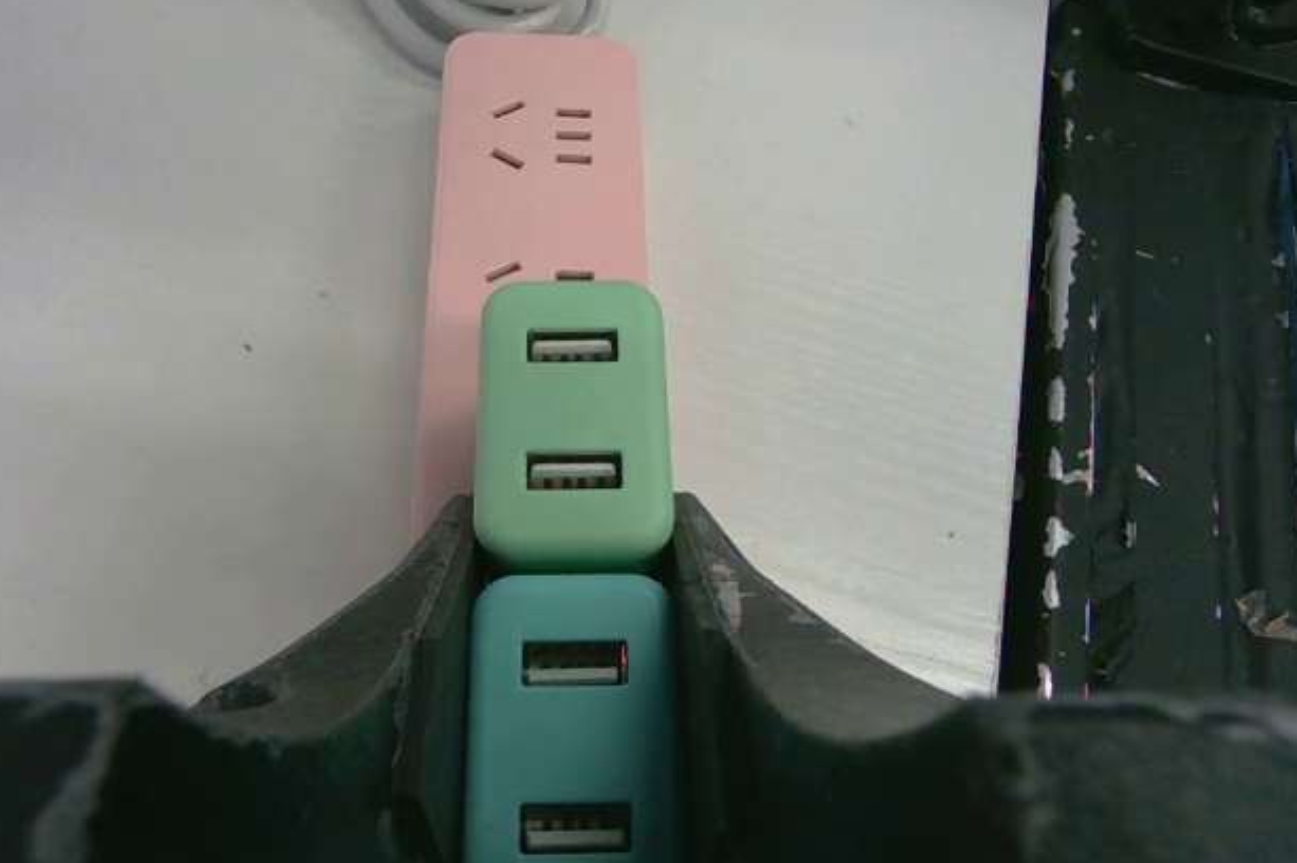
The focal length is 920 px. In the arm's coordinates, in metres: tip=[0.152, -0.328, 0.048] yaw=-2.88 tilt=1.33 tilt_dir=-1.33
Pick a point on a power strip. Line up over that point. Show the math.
Power strip: at (542, 163)
Going straight down, the gripper lands at: (580, 512)
Gap right in the picture ≈ -0.008 m
Gap up in the picture ≈ 0.080 m
Picture right, in the arm's axes = (cos(yaw), sin(yaw)) = (cos(-2.88), sin(-2.88)) = (-0.966, -0.259)
Picture up, in the arm's axes = (-sin(yaw), cos(yaw)) = (0.259, -0.966)
Move = gap right · picture right + gap up · picture up = -0.008 · (-0.966, -0.259) + 0.080 · (0.259, -0.966) = (0.028, -0.075) m
Target = tip + move = (0.152, -0.328) + (0.028, -0.075) = (0.180, -0.403) m
Distance to move = √(0.028² + (-0.075)²) = 0.080 m
Lined up already (within 0.02 m)? 0.080 ≥ 0.02, so no
